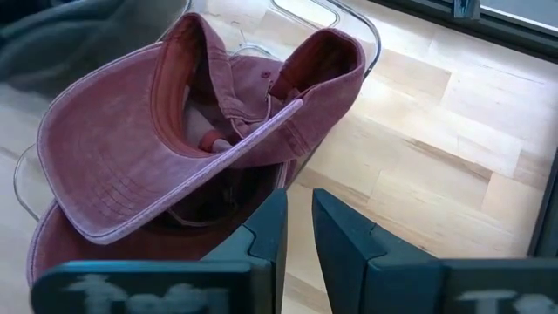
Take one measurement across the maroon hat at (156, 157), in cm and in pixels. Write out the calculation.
Real span ~ 23.0 cm
Edge pixels: (35, 233), (350, 38)
Span in the image = sqrt((350 - 35)**2 + (233 - 38)**2) = 370 px
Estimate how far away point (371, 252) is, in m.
0.061
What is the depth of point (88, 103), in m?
0.206
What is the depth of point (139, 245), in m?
0.197
